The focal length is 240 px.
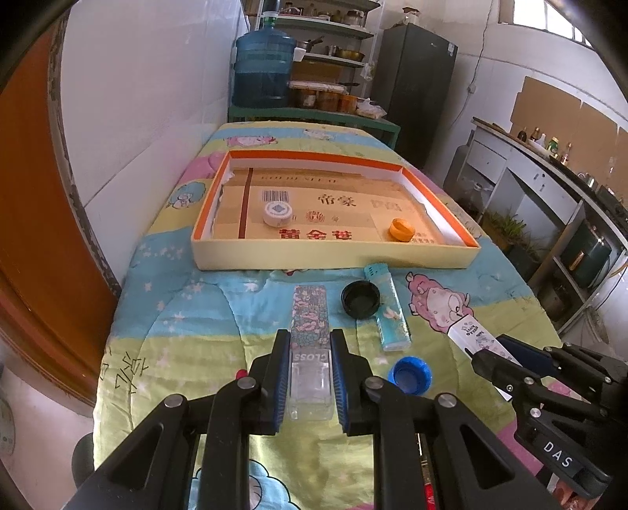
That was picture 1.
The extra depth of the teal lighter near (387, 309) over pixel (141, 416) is 7.8 cm.
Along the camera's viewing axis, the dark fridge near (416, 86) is 144.3 cm out.
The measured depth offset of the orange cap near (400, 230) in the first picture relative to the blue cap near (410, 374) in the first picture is 12.2 cm.
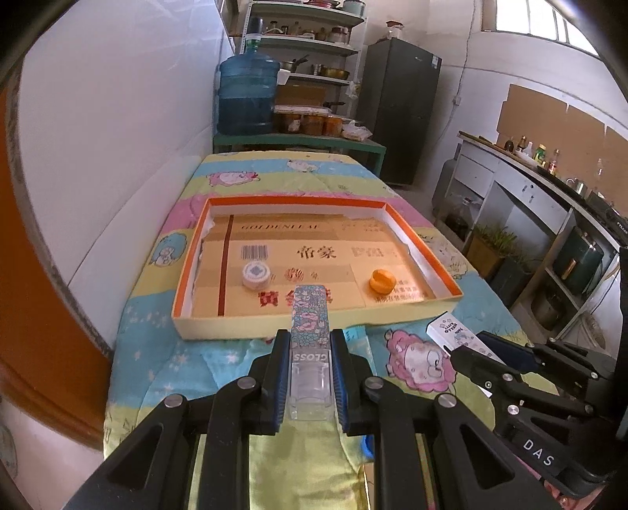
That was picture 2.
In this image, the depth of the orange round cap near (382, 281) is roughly 27.4 cm.
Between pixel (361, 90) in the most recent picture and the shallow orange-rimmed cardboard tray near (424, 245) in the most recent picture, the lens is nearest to the shallow orange-rimmed cardboard tray near (424, 245) in the most recent picture.
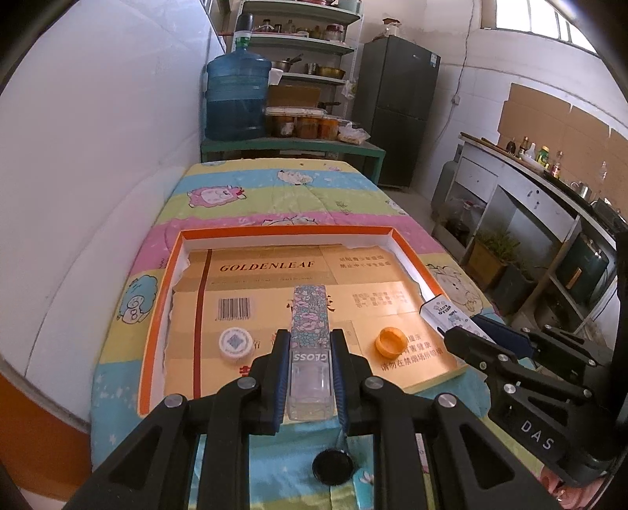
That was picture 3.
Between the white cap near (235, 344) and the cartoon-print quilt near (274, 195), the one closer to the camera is the white cap.
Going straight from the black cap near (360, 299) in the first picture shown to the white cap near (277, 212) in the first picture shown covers 12.2 cm.
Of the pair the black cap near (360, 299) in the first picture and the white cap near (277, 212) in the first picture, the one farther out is the white cap.
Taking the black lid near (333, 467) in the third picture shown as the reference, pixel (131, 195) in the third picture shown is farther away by 13.9 cm.
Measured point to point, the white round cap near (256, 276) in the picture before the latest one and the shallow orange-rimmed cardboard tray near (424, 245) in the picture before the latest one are 22.6 cm apart.
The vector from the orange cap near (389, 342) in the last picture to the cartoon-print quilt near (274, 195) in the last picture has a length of 34.8 cm.
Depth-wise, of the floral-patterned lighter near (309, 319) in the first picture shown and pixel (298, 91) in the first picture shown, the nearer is the floral-patterned lighter near (309, 319) in the first picture shown.
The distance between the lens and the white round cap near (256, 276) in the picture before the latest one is 24.2 cm.
